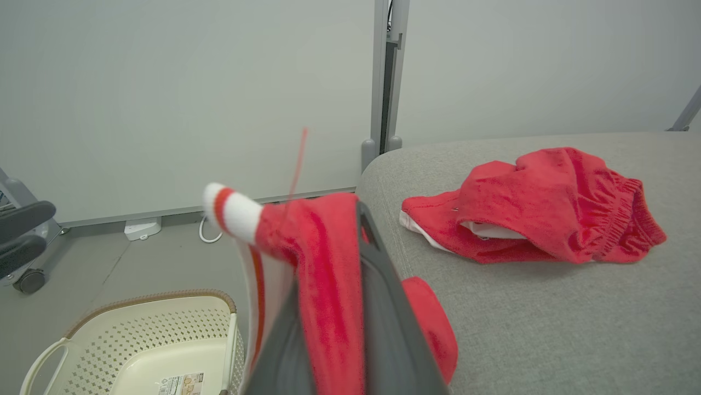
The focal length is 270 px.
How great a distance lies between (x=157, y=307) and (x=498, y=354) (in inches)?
21.57

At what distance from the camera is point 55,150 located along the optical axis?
2.025ft

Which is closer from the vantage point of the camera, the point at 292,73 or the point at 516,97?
the point at 292,73

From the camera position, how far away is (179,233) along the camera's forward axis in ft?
2.67

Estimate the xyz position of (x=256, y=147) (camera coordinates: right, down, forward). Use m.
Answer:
(-0.245, -0.126, 0.712)

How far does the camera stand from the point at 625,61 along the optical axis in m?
0.72

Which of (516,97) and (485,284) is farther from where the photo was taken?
(516,97)

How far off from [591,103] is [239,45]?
1.02m

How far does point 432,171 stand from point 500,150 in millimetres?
145

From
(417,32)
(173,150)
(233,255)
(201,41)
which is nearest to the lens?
(201,41)

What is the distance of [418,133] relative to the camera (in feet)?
2.54

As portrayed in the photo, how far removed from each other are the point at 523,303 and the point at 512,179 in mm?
112

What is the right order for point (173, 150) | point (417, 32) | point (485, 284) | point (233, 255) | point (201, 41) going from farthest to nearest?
point (233, 255) > point (173, 150) > point (417, 32) > point (201, 41) > point (485, 284)

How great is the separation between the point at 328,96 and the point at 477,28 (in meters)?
0.39

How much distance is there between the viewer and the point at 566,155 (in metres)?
0.26

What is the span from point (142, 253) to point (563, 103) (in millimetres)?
1319

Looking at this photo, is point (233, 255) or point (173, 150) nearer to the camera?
point (173, 150)

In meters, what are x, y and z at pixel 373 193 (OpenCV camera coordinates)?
(0.040, -0.001, 0.433)

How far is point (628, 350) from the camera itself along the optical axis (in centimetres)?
19.7

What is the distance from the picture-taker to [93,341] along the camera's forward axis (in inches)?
17.69

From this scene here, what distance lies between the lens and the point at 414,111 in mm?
728

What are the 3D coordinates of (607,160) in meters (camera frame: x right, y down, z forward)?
(0.419, -0.055, 0.414)

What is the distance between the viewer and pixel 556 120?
0.82m
